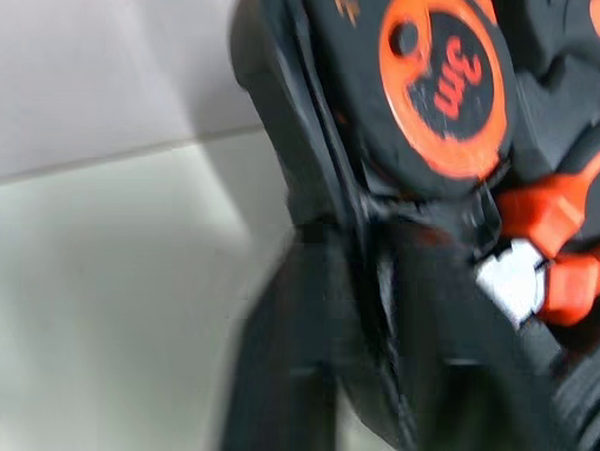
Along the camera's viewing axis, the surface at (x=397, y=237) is 84 mm out.
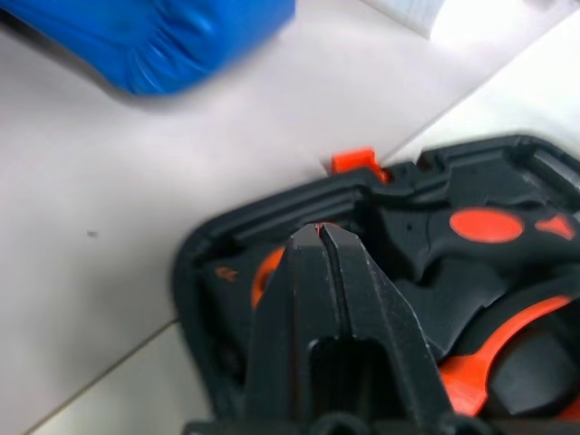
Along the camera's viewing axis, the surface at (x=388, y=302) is 64 mm out.
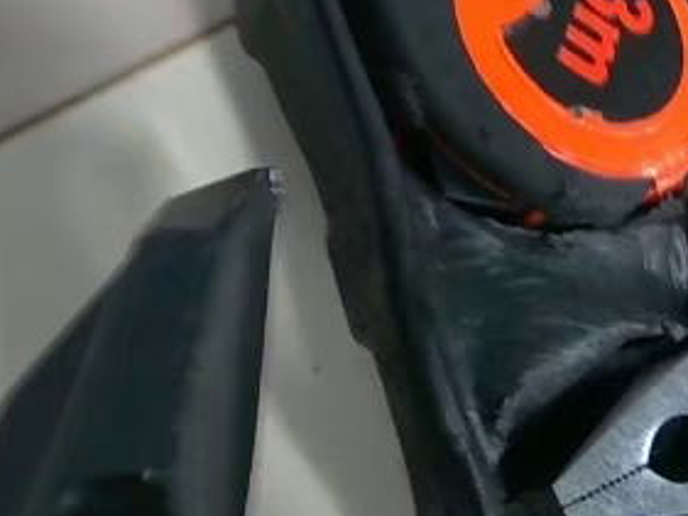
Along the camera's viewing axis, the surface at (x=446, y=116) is 121 mm out.
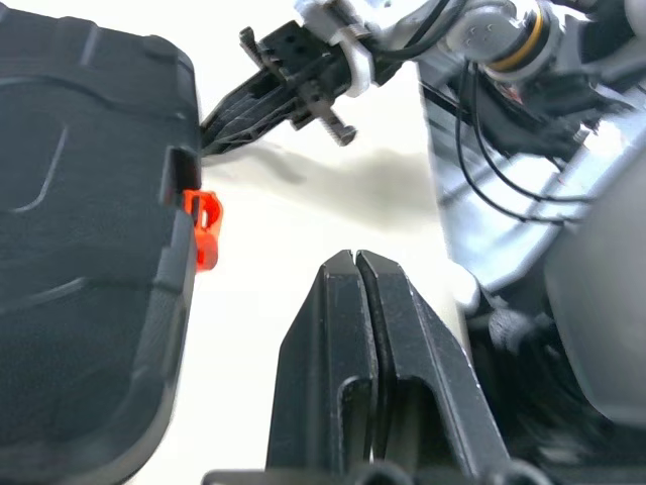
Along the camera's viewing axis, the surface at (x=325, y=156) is 305 mm out.
